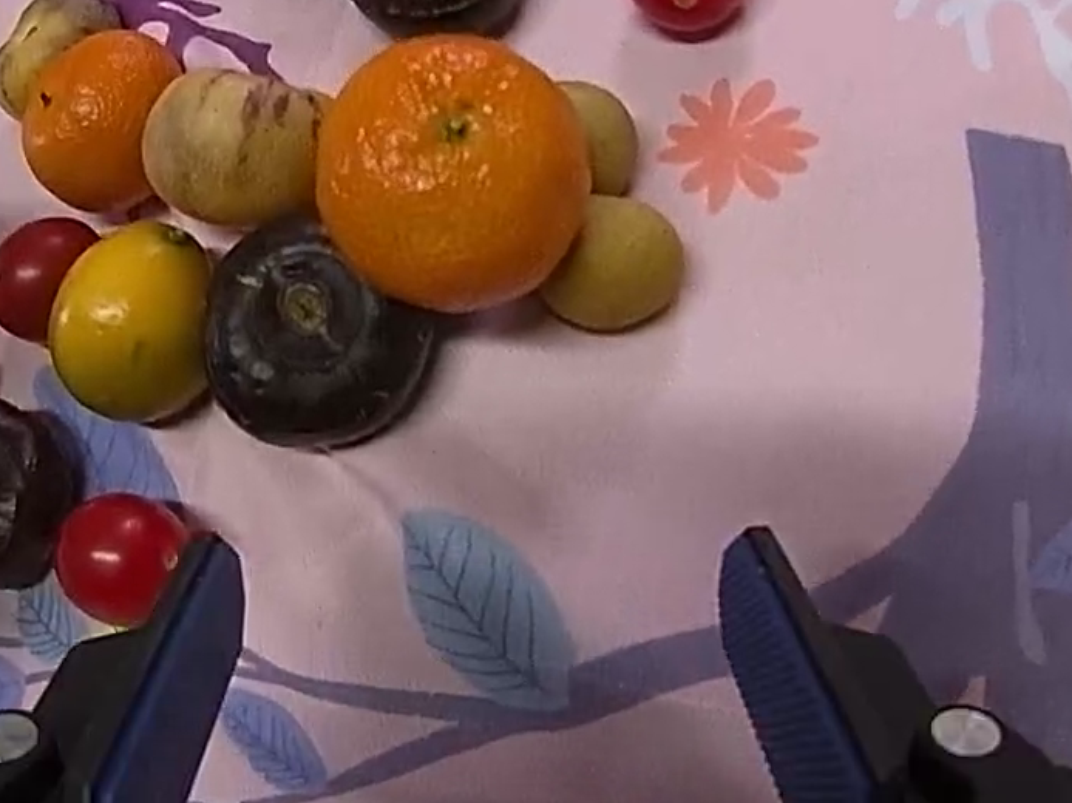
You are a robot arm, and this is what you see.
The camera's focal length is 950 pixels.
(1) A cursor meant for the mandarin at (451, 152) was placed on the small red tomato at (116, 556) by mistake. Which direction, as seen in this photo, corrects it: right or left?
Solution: right
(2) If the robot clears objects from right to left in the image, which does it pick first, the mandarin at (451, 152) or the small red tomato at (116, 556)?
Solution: the mandarin
